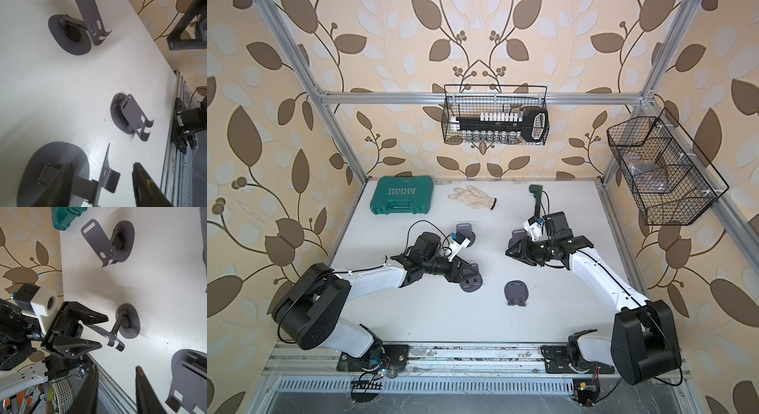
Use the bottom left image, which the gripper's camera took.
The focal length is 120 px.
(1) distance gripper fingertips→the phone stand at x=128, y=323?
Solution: 185 mm
